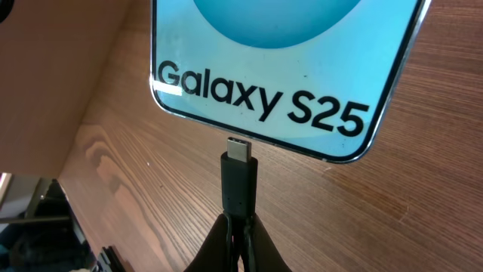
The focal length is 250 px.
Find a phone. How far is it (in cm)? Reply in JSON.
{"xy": [277, 70], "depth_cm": 6.1}
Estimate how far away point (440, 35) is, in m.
0.26
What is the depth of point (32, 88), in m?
0.62
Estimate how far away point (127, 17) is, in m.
0.70
